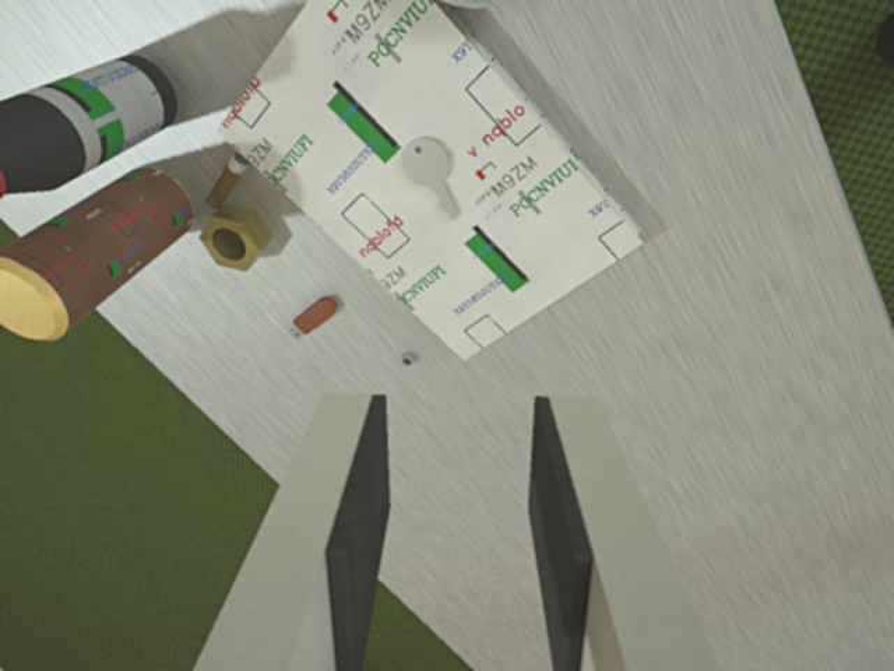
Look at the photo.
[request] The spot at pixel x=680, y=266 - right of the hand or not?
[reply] yes
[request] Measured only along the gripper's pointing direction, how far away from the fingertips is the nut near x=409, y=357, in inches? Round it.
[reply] 13 inches
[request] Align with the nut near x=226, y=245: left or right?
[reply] left
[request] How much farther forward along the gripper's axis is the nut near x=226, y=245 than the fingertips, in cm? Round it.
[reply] 33 centimetres
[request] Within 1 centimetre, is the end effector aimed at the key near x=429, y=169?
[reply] no
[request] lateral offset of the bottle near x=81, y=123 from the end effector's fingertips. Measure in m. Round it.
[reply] 0.20 metres left
